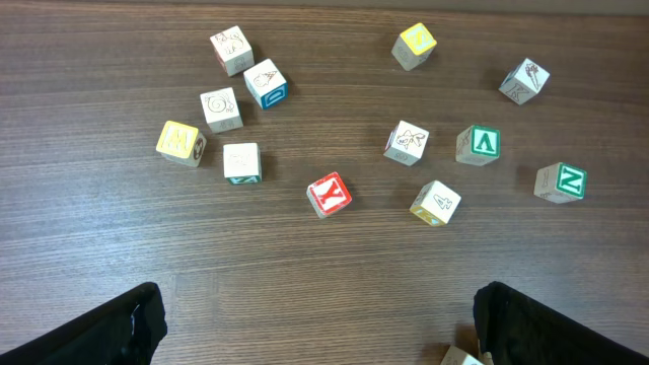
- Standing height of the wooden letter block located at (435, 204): 31 mm
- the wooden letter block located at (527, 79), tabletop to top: 30 mm
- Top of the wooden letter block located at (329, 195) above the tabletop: 31 mm
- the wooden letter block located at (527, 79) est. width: 34 mm
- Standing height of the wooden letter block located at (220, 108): 31 mm
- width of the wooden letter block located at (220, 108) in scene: 29 mm
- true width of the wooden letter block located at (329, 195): 34 mm
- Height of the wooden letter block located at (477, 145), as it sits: 30 mm
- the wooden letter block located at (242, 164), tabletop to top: 31 mm
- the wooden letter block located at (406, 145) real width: 34 mm
